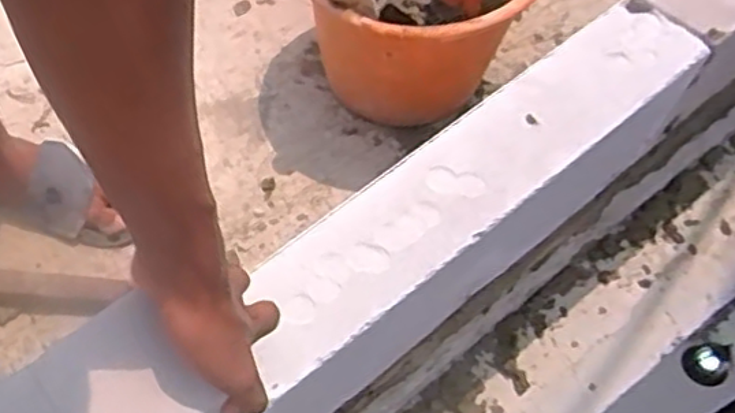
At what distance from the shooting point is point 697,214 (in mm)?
1550

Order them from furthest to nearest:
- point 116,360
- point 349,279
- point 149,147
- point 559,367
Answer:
point 559,367
point 349,279
point 116,360
point 149,147

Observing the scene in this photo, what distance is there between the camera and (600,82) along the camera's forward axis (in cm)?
84.8

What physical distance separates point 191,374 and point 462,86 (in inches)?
24.46

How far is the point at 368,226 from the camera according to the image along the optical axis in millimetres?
730

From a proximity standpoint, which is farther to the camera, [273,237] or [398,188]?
[273,237]

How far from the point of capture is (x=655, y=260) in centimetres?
147.9

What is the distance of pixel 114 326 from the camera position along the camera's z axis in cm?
50.5

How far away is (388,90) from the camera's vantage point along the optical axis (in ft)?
3.27

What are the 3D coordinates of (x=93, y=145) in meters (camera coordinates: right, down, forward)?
(-0.142, -0.032, 0.387)

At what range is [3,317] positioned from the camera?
2.808 feet

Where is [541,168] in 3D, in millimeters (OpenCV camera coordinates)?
(155, -34, 778)

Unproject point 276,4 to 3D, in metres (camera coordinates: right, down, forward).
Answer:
(-0.142, -0.305, 1.190)

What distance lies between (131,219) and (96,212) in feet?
1.80

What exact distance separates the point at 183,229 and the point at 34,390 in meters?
0.16

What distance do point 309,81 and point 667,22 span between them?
0.44 m

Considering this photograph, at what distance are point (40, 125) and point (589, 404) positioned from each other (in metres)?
0.97

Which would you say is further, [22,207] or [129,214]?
[22,207]

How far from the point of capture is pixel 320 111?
1.09 meters

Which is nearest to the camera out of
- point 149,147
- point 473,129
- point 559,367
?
point 149,147

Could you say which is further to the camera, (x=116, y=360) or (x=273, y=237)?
(x=273, y=237)

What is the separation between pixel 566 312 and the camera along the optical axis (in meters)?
1.39

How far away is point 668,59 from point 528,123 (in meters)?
0.17
